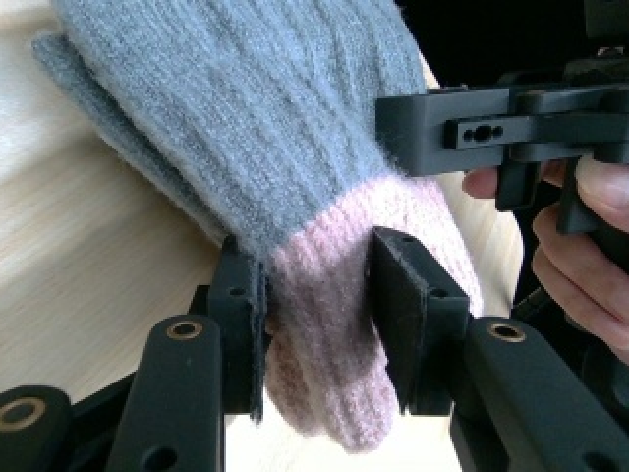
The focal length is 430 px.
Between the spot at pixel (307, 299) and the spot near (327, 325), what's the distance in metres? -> 0.007
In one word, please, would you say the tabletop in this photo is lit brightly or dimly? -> Brightly
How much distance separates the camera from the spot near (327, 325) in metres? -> 0.091
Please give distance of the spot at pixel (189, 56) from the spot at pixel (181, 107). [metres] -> 0.013
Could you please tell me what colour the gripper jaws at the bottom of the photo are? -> Black
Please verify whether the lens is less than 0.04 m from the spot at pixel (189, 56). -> No.
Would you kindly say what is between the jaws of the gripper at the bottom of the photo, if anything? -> A grey and pink knitted item
